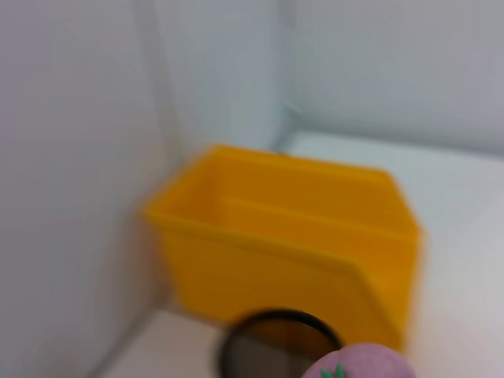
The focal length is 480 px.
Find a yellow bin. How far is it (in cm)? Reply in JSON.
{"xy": [279, 209], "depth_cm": 49.4}
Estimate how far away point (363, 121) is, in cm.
78.1
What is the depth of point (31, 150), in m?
0.330
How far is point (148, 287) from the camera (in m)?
0.487
